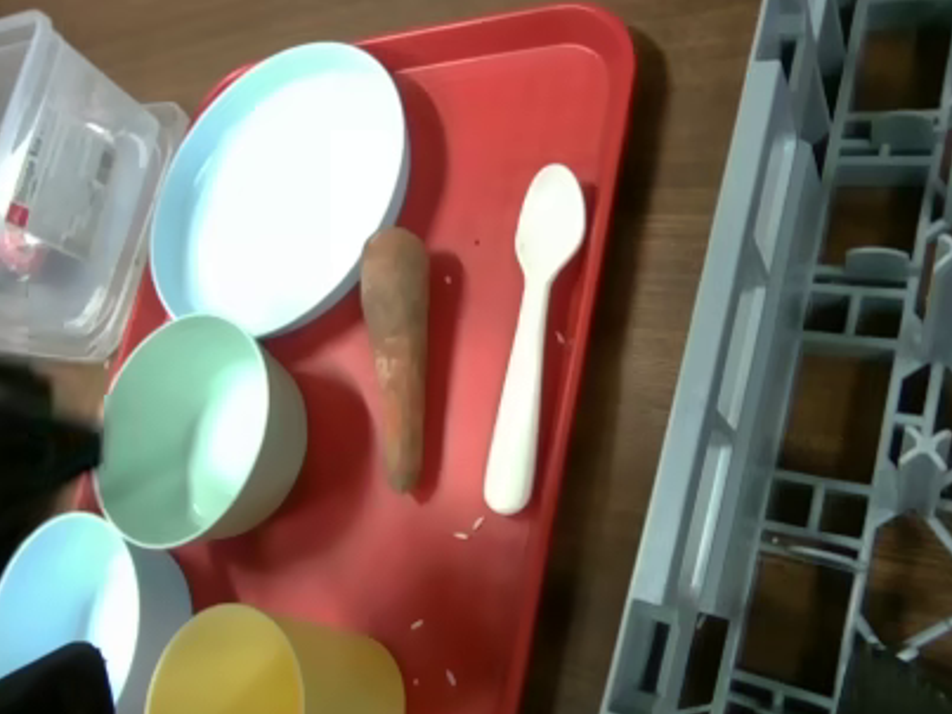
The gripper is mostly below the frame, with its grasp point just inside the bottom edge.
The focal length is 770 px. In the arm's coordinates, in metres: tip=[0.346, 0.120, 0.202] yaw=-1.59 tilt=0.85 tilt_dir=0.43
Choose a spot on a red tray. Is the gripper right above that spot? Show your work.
Red tray: pixel (577, 121)
Going straight down, the gripper lands at: (725, 665)
Offset right in the picture ≈ -0.050 m
Offset up in the picture ≈ 0.247 m
Picture right, in the arm's axes = (cos(yaw), sin(yaw)) = (cos(-1.59), sin(-1.59)) = (-0.019, -1.000)
Picture up, in the arm's axes = (-sin(yaw), cos(yaw)) = (1.000, -0.019)
Move = offset right × picture right + offset up × picture up = -0.050 × (-0.019, -1.000) + 0.247 × (1.000, -0.019) = (0.248, 0.045) m
Goal = tip + move = (0.346, 0.120) + (0.248, 0.045) = (0.594, 0.165) m
Distance to move = √(0.248² + 0.045²) = 0.252 m
Lined up (within 0.02 m)? 0.252 ≥ 0.02, so no
